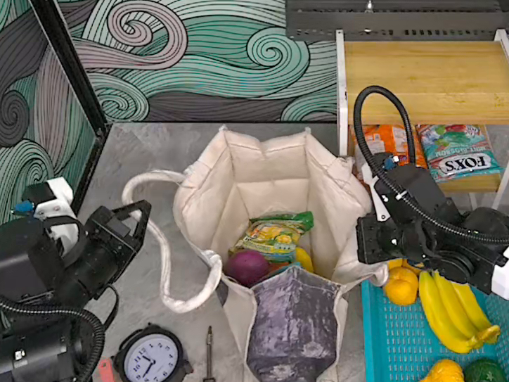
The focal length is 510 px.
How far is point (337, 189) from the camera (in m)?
0.80
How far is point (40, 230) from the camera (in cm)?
50.5
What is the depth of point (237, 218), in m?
0.99
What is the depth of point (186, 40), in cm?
110.1
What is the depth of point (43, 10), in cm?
100.2
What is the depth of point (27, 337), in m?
0.48
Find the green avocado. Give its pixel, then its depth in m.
(485, 381), 0.798 m
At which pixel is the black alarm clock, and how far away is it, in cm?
(149, 361), 84.6 cm
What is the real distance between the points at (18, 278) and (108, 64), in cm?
77.4
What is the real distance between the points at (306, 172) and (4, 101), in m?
0.56
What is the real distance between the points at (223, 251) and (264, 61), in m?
0.46
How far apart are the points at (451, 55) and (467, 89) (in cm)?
8.8
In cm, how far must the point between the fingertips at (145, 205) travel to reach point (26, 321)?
22.2
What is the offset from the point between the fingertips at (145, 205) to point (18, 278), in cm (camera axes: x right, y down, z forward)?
-4.6, 5.2, -21.5
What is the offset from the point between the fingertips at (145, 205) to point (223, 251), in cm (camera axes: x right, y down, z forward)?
6.5, 9.9, 22.1
